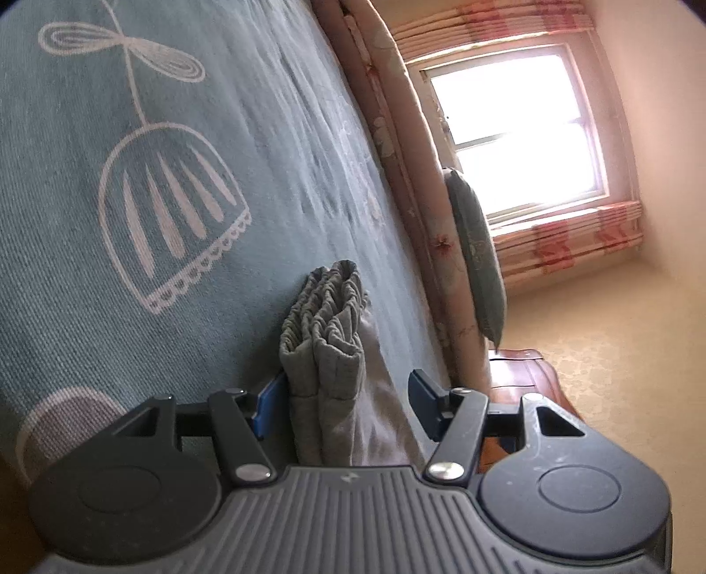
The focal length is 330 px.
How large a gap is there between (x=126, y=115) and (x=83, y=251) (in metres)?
0.068

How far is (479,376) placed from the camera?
48.84 inches

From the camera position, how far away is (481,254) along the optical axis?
43.51 inches

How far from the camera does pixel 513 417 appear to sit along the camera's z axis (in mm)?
86

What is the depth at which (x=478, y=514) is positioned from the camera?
0.158ft

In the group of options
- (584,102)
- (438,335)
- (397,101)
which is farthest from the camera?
(584,102)

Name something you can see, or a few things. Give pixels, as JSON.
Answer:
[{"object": "grey knit garment", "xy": [324, 326]}]

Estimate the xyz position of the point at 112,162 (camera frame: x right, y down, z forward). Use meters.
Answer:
(-0.092, -0.053, 0.096)

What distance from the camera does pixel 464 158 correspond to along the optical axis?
7.831 ft

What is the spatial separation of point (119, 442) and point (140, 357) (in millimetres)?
43

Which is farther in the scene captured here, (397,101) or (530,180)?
(530,180)

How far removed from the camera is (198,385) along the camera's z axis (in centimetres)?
11.9

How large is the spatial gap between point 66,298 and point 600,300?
9.586 feet

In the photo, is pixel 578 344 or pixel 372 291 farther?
pixel 578 344

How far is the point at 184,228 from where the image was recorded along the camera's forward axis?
132 millimetres

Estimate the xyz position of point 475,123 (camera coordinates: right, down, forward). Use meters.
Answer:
(1.004, -1.398, 2.230)

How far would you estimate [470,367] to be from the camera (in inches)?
47.53

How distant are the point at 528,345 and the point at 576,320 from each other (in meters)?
0.468
